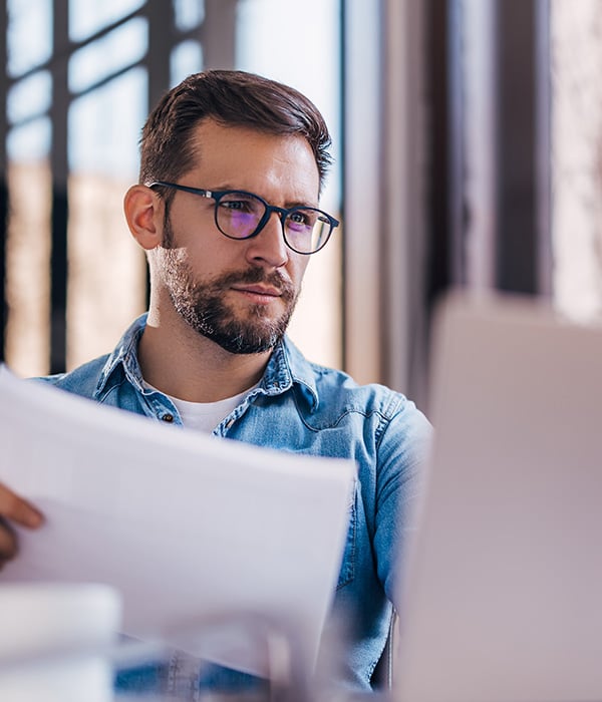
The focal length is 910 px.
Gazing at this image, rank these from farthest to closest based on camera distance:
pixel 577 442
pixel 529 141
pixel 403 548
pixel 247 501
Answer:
pixel 529 141 > pixel 403 548 > pixel 247 501 > pixel 577 442

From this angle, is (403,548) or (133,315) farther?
(133,315)

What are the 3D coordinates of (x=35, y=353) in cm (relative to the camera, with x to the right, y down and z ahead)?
(-59, 1, 204)

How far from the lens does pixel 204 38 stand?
87.8 inches

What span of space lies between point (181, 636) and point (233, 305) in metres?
0.79

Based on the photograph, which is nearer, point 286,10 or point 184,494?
point 184,494

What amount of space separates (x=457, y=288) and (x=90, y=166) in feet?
2.93

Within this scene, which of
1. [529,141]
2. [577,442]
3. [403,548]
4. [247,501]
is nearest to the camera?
[577,442]

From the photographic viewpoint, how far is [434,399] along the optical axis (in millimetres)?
471

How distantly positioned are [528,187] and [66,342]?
1100 mm

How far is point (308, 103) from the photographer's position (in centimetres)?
138

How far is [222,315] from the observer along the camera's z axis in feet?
4.32

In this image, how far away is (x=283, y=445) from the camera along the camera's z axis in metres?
1.26

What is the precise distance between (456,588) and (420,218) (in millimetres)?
1878

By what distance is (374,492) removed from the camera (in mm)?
1238

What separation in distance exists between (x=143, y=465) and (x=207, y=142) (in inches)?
33.3

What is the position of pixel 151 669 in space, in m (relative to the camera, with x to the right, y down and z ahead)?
(-0.17, 0.37, 1.06)

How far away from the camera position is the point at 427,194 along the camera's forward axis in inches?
87.8

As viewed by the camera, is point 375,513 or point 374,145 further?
point 374,145

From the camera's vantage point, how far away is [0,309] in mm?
1991

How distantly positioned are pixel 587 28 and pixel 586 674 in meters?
1.92

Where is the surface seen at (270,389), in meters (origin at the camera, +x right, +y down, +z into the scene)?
(-0.04, 0.06, 1.30)

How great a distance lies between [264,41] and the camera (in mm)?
2338
